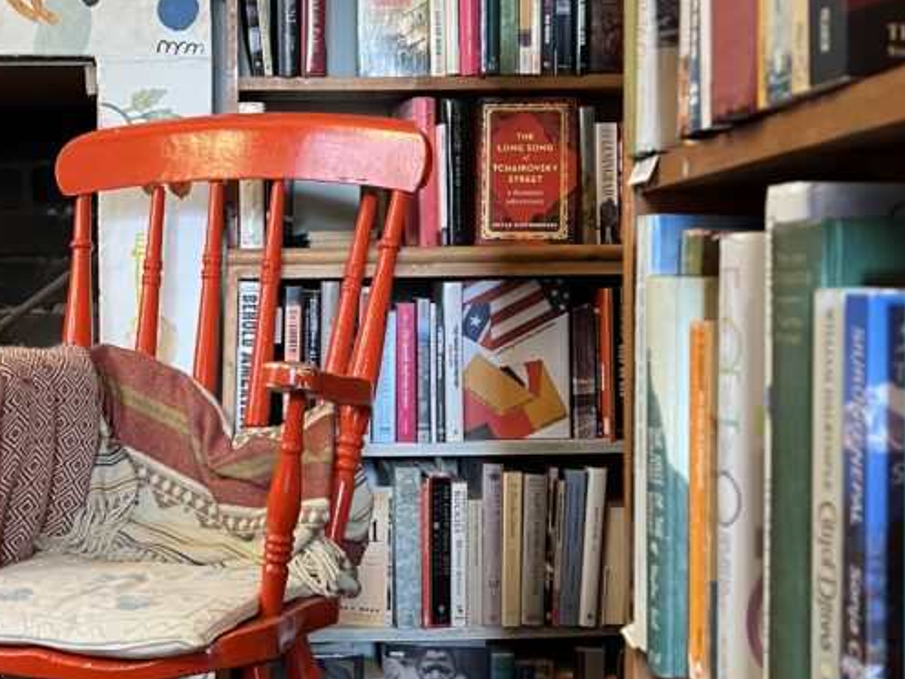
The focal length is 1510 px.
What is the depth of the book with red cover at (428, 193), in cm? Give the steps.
Endpoints: (415, 96), (426, 248)
Physical span ≈ 22.6 cm
Apparent span = √((426 - 415)² + (248 - 96)²) = 152 px
Depth = focal length × physical span / apparent span = 1510 × 22.6 / 152 = 224.5 cm
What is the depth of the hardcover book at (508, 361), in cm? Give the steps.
Endpoints: (515, 280), (515, 441)
Physical span ≈ 24.3 cm
Apparent span = 441 - 280 = 161 px
Depth = focal length × physical span / apparent span = 1510 × 24.3 / 161 = 227.9 cm
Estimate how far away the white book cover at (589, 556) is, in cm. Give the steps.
Endpoints: (591, 467), (580, 625)
Physical span ≈ 23.5 cm
Apparent span = √((591 - 580)² + (625 - 467)²) = 158 px
Depth = focal length × physical span / apparent span = 1510 × 23.5 / 158 = 224.6 cm
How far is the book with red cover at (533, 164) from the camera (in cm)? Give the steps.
Endpoints: (527, 102), (527, 244)
Physical span ≈ 21.4 cm
Apparent span = 244 - 102 = 142 px
Depth = focal length × physical span / apparent span = 1510 × 21.4 / 142 = 227.6 cm
